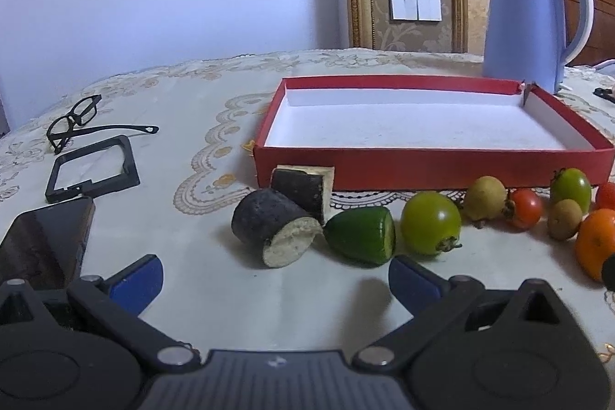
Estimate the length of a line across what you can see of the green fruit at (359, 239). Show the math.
Actual span ≈ 2.8 cm
Edges: (359, 207), (359, 261)
Span in the image = 261 - 207 = 54 px
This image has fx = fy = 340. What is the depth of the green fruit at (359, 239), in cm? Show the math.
Distance = focal length * actual span / span in the image = 340 * 2.8 / 54 = 17.6 cm
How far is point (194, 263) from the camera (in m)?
0.186
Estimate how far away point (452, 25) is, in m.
0.912
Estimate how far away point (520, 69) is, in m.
0.417
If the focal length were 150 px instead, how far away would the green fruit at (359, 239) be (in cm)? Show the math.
Distance = focal length * actual span / span in the image = 150 * 2.8 / 54 = 7.8 cm
